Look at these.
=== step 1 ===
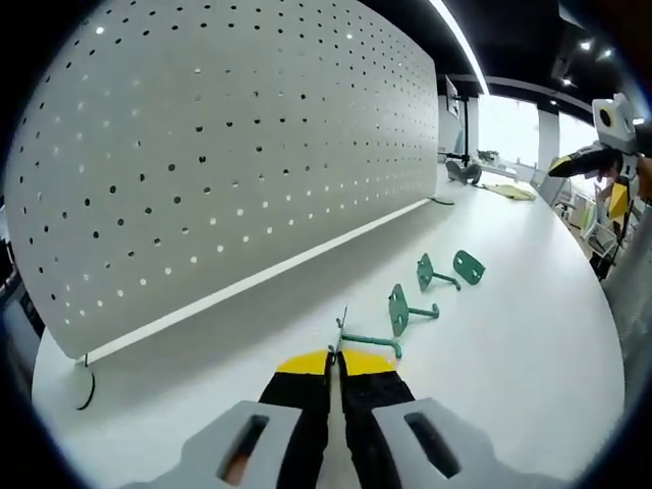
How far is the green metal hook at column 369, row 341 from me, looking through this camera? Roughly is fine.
about 14 cm
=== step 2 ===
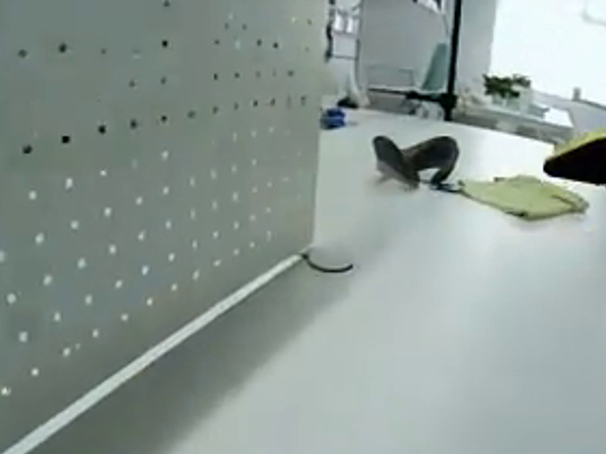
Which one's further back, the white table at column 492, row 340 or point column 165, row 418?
the white table at column 492, row 340
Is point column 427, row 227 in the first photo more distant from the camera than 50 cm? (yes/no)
no
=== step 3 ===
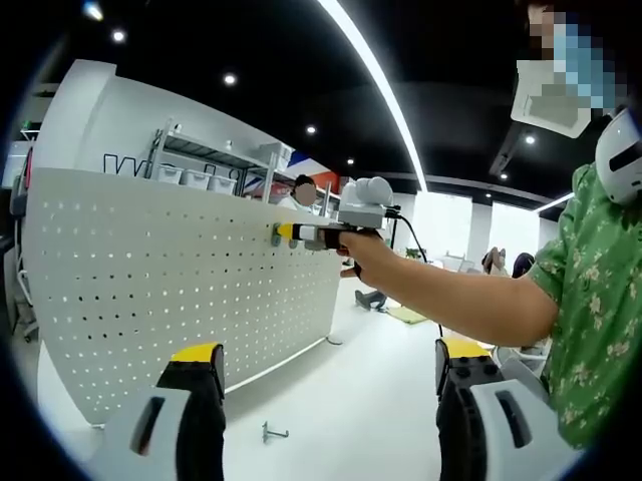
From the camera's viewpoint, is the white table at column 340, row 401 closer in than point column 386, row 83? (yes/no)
yes
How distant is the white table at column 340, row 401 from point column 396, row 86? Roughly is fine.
about 290 cm
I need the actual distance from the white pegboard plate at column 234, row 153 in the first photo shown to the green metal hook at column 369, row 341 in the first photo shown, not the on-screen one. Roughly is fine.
about 18 cm
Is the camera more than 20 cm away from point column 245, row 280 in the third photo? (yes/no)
yes
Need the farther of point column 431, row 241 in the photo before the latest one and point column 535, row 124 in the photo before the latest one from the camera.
point column 535, row 124 in the photo before the latest one
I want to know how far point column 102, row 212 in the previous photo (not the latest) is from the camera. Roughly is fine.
about 26 cm
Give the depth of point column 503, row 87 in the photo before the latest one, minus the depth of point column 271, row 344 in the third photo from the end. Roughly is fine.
339 cm
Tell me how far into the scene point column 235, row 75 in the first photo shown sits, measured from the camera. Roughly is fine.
about 12 cm
